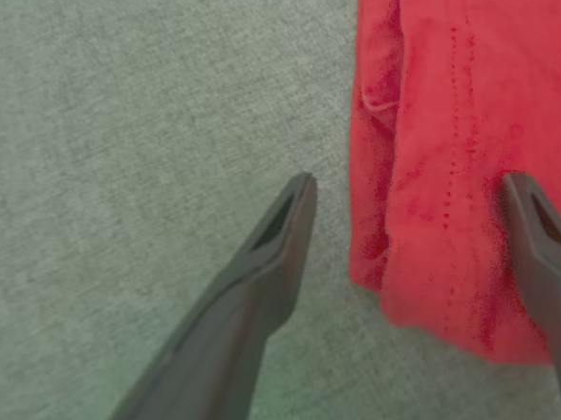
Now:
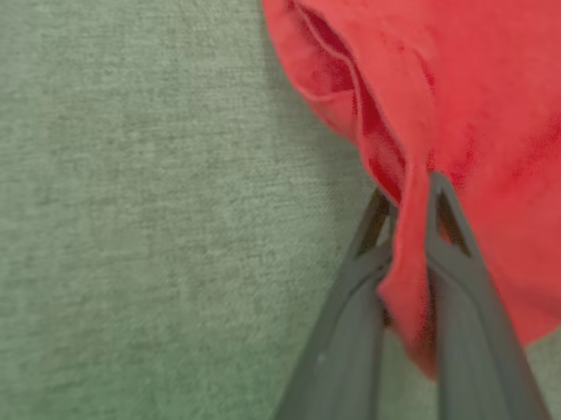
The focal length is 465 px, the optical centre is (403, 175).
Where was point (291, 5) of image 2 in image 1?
moved
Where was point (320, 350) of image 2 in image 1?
on the gripper
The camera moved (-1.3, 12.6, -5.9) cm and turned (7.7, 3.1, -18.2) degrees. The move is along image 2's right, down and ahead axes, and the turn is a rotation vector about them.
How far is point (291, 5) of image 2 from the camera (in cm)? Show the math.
In image 1: it moved, so can't triangulate
Estimated depth: about 13.6 cm
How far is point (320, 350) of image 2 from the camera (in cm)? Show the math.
In image 1: it moves with the camera, so can't triangulate
Estimated depth: about 6.6 cm
